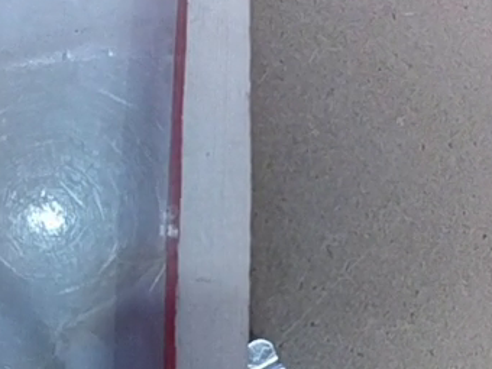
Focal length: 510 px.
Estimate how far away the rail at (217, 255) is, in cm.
9.8
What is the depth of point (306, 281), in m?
0.122
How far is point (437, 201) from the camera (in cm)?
13.0
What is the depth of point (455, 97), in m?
0.134
